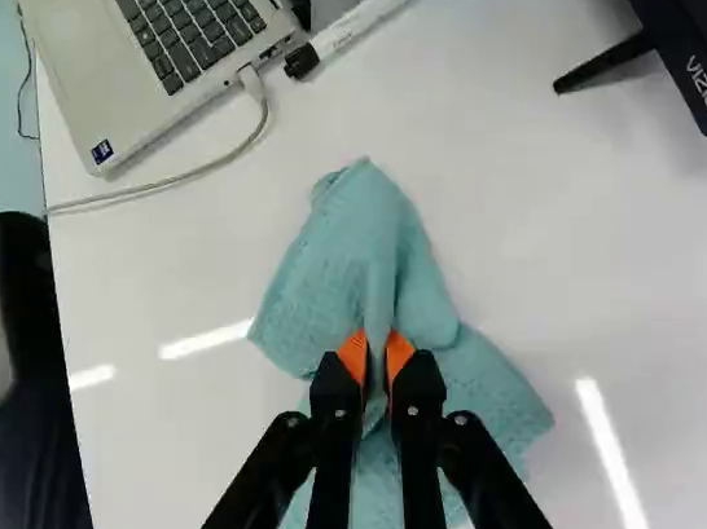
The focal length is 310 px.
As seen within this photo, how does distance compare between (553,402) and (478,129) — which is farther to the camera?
(478,129)

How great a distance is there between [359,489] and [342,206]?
0.182 m

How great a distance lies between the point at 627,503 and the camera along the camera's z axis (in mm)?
165

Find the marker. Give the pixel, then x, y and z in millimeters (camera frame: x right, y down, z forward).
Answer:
(359, 23), at (5, -191, 259)

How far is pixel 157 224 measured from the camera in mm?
264

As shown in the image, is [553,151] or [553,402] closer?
[553,402]

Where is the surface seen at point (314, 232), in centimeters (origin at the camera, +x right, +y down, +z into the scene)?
(-2.6, -2.2, 21.4)

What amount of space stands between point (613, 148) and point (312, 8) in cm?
26.8

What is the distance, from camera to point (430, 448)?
0.106 m

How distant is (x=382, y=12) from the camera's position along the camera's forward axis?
259 millimetres

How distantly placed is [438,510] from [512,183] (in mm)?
209

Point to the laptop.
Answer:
(84, 42)

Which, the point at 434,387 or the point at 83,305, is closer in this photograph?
the point at 434,387

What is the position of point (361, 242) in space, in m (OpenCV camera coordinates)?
(0.006, -0.014, 0.204)

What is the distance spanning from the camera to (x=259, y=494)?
93 millimetres

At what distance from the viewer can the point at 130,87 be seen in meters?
0.286

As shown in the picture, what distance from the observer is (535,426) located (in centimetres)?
17.6

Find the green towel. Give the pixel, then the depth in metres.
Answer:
(363, 243), 0.203 metres

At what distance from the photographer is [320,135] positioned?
10.07 inches

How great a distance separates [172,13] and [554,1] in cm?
32.2
